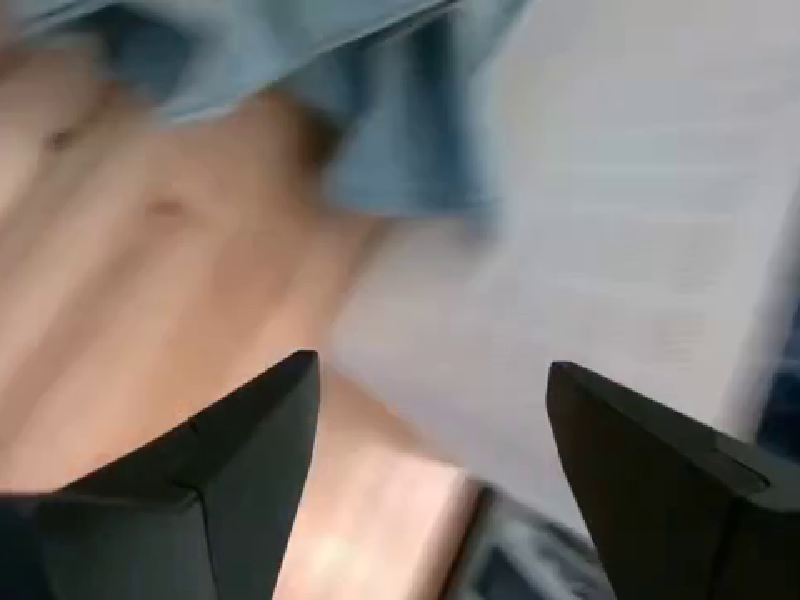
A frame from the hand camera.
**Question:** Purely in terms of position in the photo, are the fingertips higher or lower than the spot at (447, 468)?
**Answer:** higher

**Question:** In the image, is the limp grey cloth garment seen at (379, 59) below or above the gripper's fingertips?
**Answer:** above

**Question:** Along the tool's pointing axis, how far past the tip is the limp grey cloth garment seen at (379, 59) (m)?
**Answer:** 0.194 m

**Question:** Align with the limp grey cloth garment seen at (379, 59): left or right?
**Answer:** left

